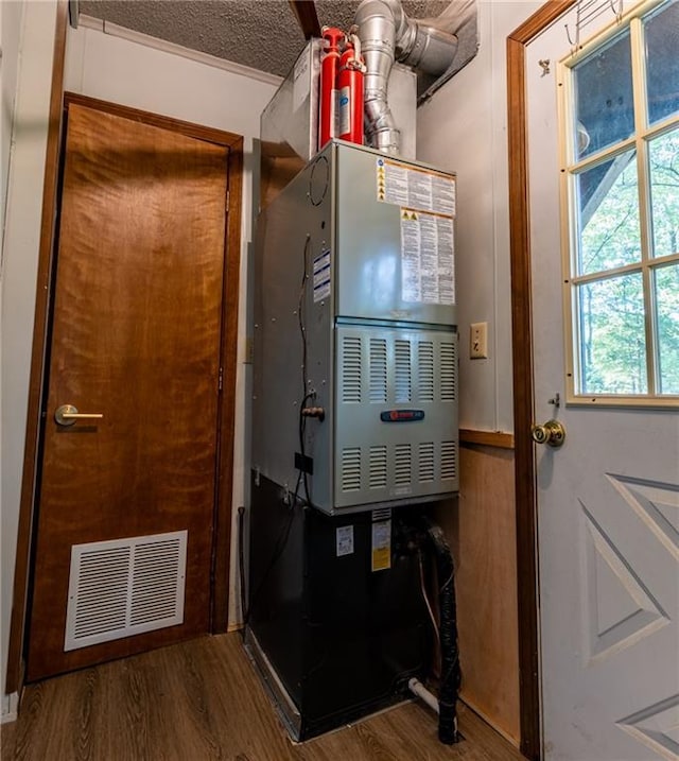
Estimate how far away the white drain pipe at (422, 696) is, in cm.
152.2
